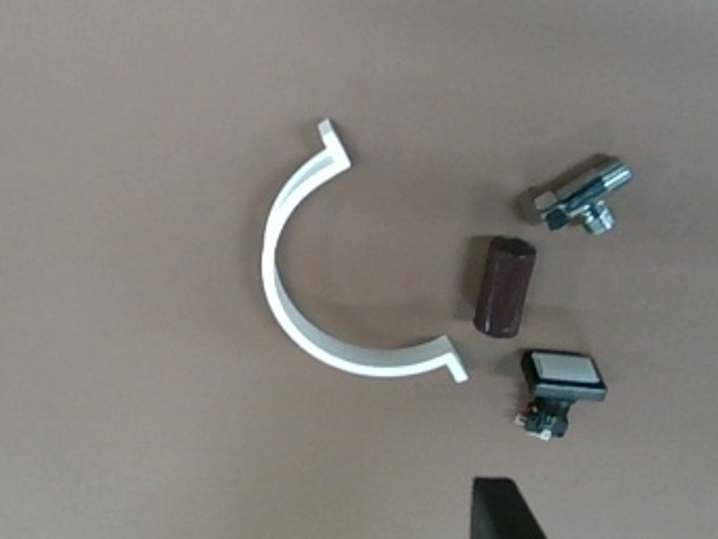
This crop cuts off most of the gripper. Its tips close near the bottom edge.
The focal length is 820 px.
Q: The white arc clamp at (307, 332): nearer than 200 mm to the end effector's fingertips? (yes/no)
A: No.
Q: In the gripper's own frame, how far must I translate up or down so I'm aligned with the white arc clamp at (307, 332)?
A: Down: 50 mm.
